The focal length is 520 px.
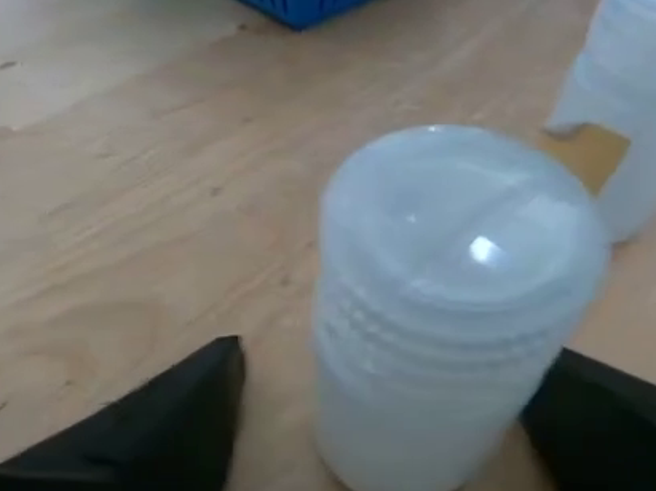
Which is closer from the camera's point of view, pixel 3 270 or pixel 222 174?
pixel 3 270

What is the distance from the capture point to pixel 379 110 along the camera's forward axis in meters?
0.161

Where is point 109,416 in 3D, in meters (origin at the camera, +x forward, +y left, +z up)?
(0.070, 0.030, -0.023)

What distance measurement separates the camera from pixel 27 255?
12.2 cm

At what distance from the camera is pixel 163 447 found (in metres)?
0.067

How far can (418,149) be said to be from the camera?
69 mm

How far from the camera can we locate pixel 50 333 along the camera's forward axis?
4.35 inches

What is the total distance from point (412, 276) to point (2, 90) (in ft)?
0.508

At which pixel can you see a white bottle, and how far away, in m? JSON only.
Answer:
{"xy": [455, 314], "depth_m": 0.057}

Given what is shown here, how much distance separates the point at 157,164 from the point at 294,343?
0.065 m

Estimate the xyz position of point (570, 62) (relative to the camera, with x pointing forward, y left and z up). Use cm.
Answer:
(18.4, -8.6, 6.5)

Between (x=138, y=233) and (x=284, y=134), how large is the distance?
0.051 meters

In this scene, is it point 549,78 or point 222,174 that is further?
point 549,78

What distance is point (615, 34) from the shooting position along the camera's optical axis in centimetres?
10.1

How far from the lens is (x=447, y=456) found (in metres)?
0.076

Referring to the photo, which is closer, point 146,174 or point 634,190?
point 634,190

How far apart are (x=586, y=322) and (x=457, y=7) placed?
14.0 cm

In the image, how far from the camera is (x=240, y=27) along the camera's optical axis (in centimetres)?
18.4
